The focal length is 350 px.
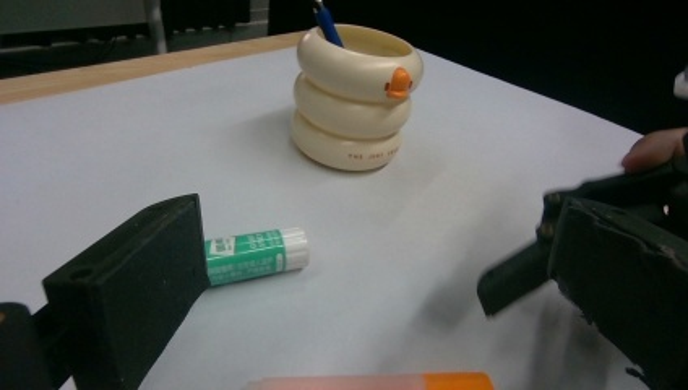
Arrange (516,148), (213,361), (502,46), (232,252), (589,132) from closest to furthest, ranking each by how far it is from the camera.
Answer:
(213,361), (232,252), (516,148), (589,132), (502,46)

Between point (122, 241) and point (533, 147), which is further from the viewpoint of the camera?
point (533, 147)

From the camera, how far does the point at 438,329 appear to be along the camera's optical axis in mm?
203

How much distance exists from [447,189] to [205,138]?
21.8cm

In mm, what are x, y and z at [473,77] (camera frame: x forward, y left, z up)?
(581, -214, 196)

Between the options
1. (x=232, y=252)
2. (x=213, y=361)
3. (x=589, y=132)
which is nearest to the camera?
(x=213, y=361)

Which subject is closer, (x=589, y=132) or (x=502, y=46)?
(x=589, y=132)

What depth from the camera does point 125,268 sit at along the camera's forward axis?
62 mm

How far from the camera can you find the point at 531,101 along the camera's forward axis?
540 millimetres

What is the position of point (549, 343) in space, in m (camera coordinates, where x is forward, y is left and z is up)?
(0.209, -0.123, -0.088)

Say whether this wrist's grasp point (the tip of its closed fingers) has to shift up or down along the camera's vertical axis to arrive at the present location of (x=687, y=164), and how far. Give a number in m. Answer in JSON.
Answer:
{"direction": "up", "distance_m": 0.021}

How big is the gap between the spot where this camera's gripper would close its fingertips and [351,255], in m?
0.125

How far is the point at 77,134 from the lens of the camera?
11.13 inches

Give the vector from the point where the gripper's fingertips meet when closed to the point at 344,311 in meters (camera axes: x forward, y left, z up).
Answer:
(0.088, 0.009, -0.059)

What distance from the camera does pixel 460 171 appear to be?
13.51 inches

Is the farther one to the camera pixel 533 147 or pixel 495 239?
pixel 533 147

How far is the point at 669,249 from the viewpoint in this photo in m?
0.062

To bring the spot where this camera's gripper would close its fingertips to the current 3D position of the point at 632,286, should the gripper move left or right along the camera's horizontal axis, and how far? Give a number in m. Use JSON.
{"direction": "right", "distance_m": 0.045}

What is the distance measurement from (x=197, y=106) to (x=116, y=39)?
2.096 m

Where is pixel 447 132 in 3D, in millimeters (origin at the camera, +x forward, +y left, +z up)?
(405, -119, 73)

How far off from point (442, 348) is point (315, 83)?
199 millimetres

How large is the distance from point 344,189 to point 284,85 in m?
0.201

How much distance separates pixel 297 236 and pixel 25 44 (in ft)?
7.347

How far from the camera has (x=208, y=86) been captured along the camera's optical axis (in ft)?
1.274

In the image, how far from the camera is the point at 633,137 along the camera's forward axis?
0.501 meters

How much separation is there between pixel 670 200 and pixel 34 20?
6.142ft

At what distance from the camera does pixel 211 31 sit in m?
2.352
